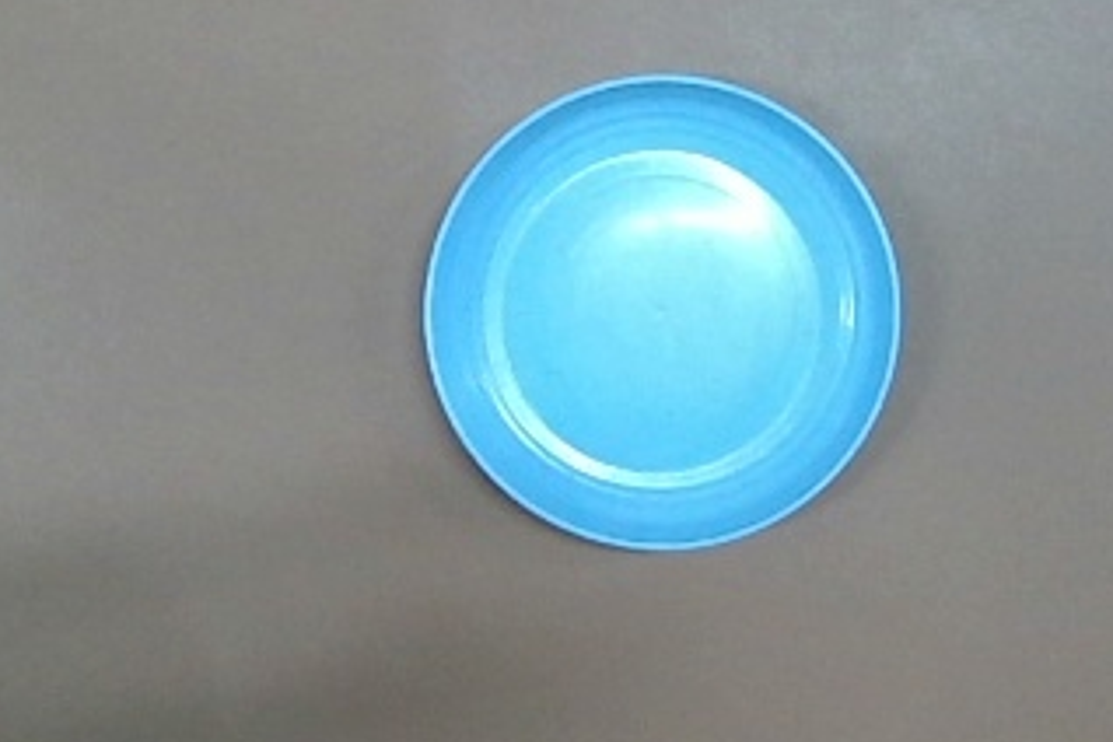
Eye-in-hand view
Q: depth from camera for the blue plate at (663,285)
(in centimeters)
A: 58.0 centimeters.
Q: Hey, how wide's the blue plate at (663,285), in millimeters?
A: Around 198 millimeters, I'd say.
